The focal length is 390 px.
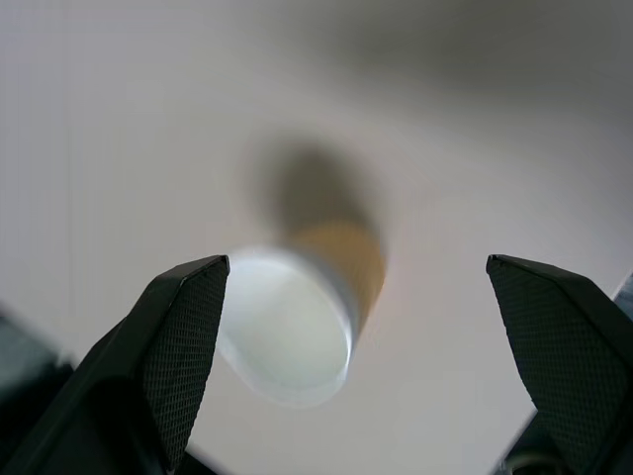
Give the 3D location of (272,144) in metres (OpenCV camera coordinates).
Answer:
(-0.028, -0.061, 0.253)

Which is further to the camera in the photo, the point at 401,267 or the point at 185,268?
the point at 401,267

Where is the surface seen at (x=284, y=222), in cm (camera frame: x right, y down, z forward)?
(-2.2, -1.2, 26.9)

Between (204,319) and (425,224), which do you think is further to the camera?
(425,224)

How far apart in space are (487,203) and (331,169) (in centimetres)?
9.1

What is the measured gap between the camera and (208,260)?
0.096 meters

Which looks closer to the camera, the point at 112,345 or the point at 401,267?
the point at 112,345

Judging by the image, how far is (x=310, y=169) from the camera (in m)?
0.246

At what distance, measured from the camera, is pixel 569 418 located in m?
0.070

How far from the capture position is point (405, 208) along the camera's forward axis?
0.737 feet

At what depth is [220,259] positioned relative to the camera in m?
0.099

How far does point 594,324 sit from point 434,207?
156mm

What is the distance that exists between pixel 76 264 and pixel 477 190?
16.41 inches

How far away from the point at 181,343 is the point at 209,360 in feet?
0.067

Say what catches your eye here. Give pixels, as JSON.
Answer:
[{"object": "loose cup", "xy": [302, 313]}]

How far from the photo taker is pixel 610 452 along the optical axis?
61 millimetres

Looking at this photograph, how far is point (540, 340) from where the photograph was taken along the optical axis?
7.9 centimetres

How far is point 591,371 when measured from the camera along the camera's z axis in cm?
6.4
